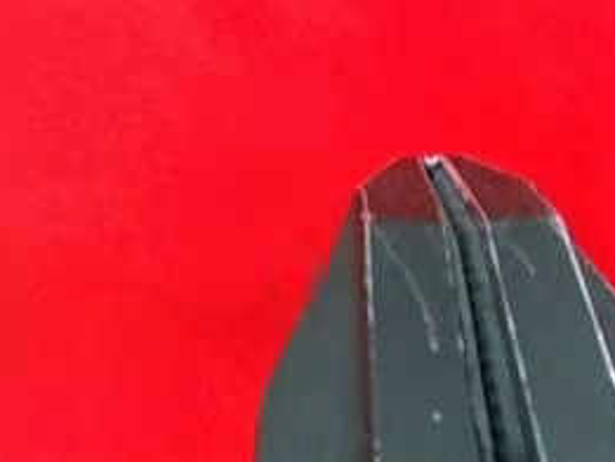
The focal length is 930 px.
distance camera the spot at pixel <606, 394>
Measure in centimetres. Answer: approximately 6cm
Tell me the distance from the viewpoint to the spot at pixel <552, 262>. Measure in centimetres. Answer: approximately 7cm
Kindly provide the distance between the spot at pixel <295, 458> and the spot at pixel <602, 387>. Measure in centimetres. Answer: approximately 2cm
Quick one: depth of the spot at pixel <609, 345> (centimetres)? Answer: approximately 7cm
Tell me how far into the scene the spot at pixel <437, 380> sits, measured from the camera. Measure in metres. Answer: approximately 0.06m
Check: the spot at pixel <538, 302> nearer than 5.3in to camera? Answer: yes
